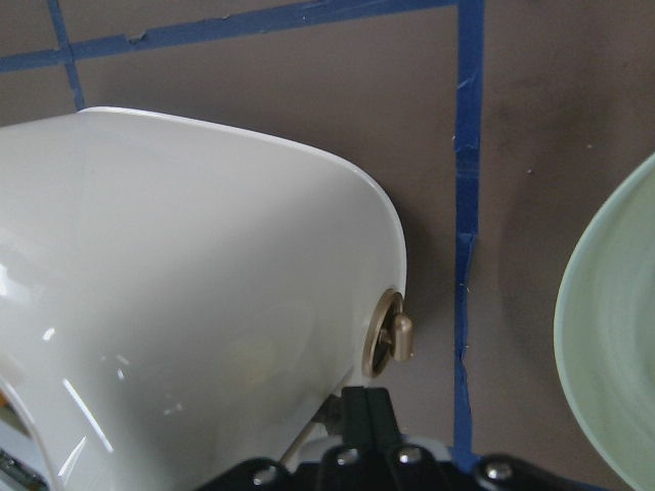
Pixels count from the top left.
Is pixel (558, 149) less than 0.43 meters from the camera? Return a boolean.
True
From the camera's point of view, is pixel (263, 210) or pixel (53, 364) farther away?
Pixel (263, 210).
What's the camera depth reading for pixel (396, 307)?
0.207 meters.
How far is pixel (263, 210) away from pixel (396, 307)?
0.078 meters.
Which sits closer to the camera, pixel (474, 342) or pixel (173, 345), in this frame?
Pixel (173, 345).
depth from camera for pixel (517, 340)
0.228 meters.
